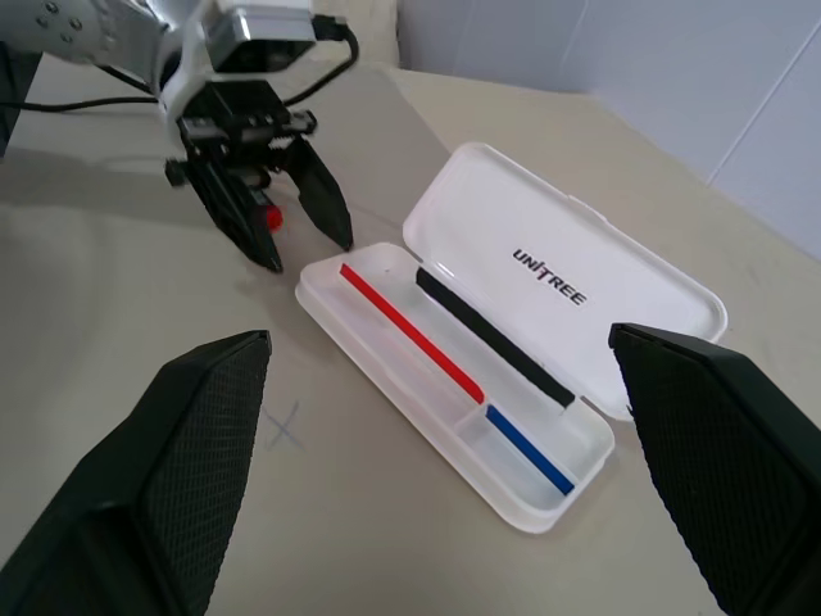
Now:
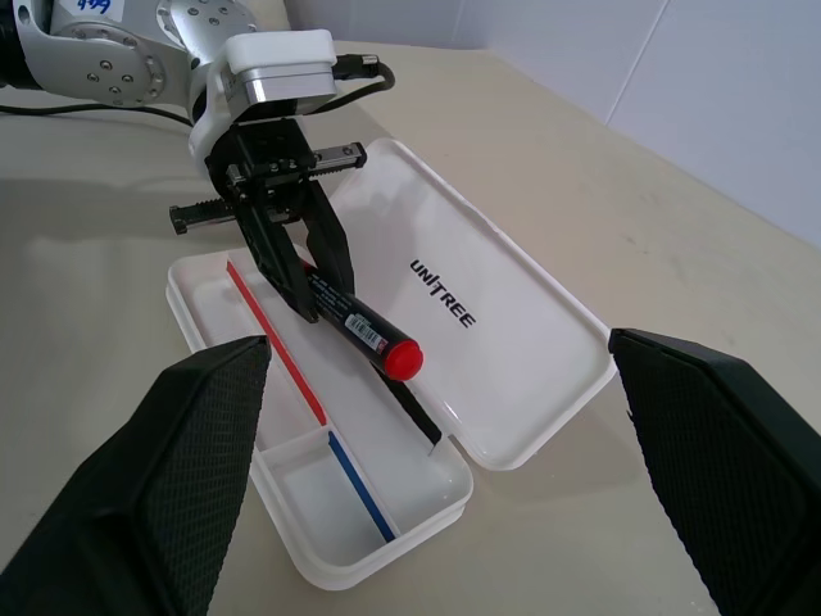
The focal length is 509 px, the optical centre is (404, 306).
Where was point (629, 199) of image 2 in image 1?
[723, 263]
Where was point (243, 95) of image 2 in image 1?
moved
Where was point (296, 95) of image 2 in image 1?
moved
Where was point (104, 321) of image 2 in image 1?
[142, 302]
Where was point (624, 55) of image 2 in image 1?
[738, 112]
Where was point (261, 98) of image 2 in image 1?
moved
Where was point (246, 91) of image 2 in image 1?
moved
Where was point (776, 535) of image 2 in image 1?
on the gripper
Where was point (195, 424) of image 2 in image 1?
on the gripper
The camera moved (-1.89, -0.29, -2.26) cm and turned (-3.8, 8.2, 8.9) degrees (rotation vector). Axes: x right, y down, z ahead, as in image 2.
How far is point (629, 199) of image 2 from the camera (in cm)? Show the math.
In image 1: (723, 263)
Lens distortion: small
Without the rotation = (723, 263) rotated by (3.8, -8.2, -8.9) degrees = (620, 193)
Shift in x = 620 - 629 = -9 px, too small to triangulate
Depth ~ 62.3 cm
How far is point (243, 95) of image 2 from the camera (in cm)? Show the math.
In image 1: it moved, so can't triangulate
Depth ~ 21.1 cm
